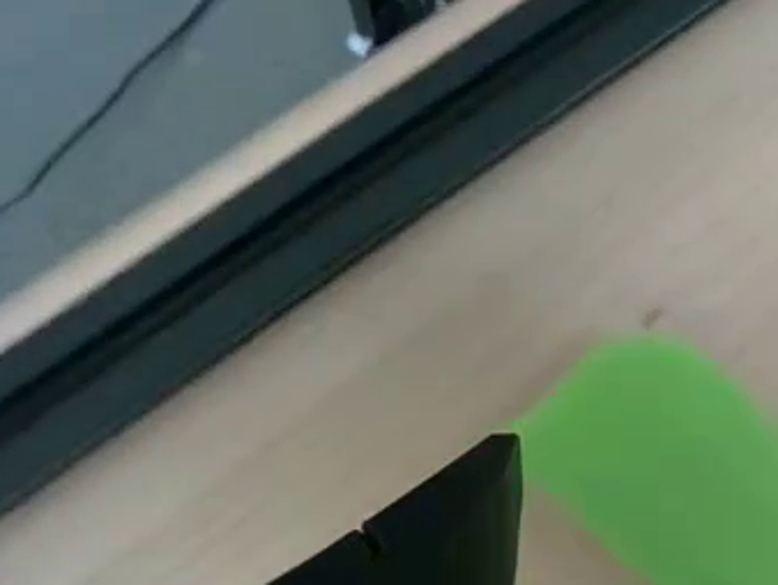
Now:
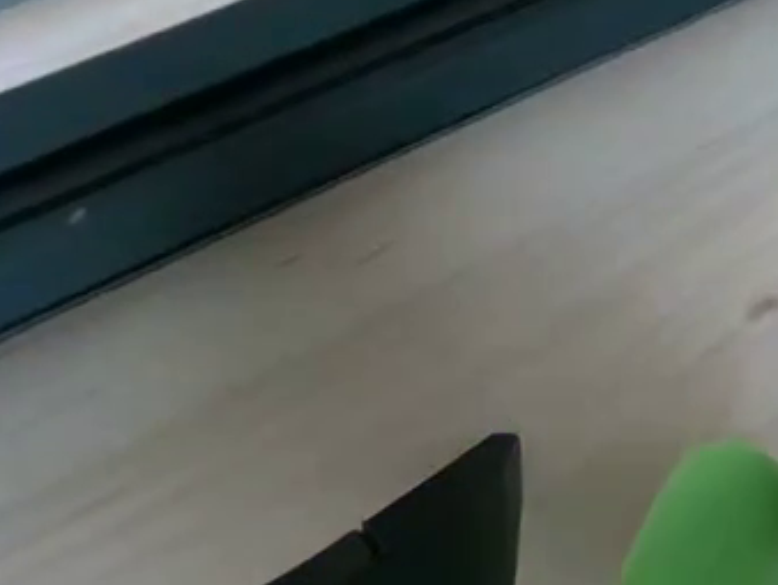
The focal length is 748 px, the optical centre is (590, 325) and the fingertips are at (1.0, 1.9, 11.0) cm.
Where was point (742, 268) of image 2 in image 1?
[629, 290]
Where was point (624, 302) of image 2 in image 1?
[544, 329]
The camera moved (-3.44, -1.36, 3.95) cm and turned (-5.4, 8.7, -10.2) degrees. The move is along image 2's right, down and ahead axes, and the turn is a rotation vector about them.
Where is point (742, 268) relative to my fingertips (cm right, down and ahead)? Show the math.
In image 1: (629, 290)
Lens distortion: small
With the camera's turn undone = (629, 290) rotated by (5.4, -8.7, 10.2) degrees = (528, 216)
Disparity in x = 528 - 742 = -214 px
Pixels from centre = 528 - 590 = -62 px
Depth = (focal length * move right - pixels from centre * move ahead) / disparity = (748 * (-3.44) - (-62) * 3.95) / (-214) = (-2573.12 - (-244.9)) / (-214) = -2328.22 / (-214) = 10.9 cm
Right of the camera = (x - centre x) * depth / focal length = (742 - 590) * 10.9 / 748 = 2.2 cm
Down from the camera = (y - centre y) * depth / focal length = (268 - 325) * 10.9 / 748 = -0.8 cm
Offset = (right, down, depth) - fingertips = (2.2, -0.8, 10.9) - (1.0, 1.9, 11.0) = (1.2, -2.7, -0.1) cm
Is that point where the fingertips would close? no
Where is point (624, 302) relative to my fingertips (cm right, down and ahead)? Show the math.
In image 1: (544, 329)
Lens distortion: small
With the camera's turn undone = (544, 329) rotated by (5.4, -8.7, 10.2) degrees = (434, 239)
Disparity in x = 434 - 624 = -190 px
Pixels from centre = 434 - 590 = -156 px
Depth = (focal length * move right - pixels from centre * move ahead) / disparity = (748 * (-3.44) - (-156) * 3.95) / (-190) = (-2573.12 - (-616.2)) / (-190) = -1956.92 / (-190) = 10.3 cm
Right of the camera = (x - centre x) * depth / focal length = (624 - 590) * 10.3 / 748 = 0.5 cm
Down from the camera = (y - centre y) * depth / focal length = (302 - 325) * 10.3 / 748 = -0.3 cm
Offset = (right, down, depth) - fingertips = (0.5, -0.3, 10.3) - (1.0, 1.9, 11.0) = (-0.5, -2.2, -0.7) cm
Is that point where the fingertips would close? no
